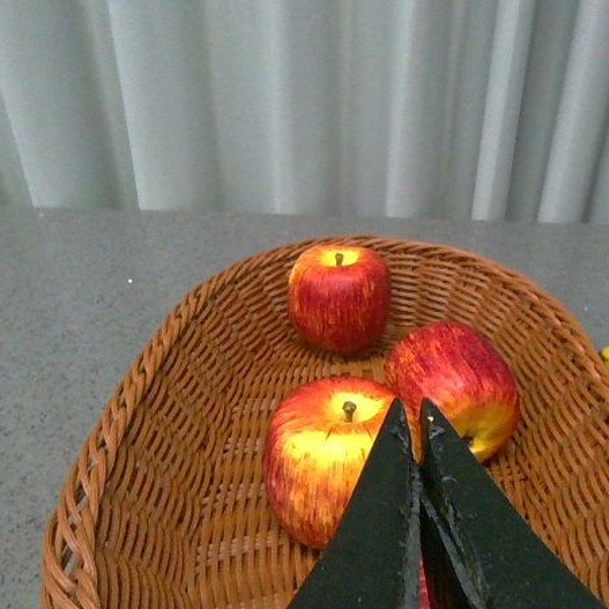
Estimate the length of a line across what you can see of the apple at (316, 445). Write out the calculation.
True size ≈ 6.9 cm
Opposite edges: (282, 523), (347, 377)
Apparent size = √((347 − 282)² + (523 − 377)²) = 160 px
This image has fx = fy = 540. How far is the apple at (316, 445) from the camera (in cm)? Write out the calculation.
Depth = focal length × true size / apparent size = 540 × 6.9 / 160 = 23.3 cm
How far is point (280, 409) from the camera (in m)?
0.238
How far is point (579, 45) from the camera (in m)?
0.549
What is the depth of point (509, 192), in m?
0.648
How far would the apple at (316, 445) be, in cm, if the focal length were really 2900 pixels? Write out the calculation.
Depth = focal length × true size / apparent size = 2900 × 6.9 / 160 = 125.1 cm
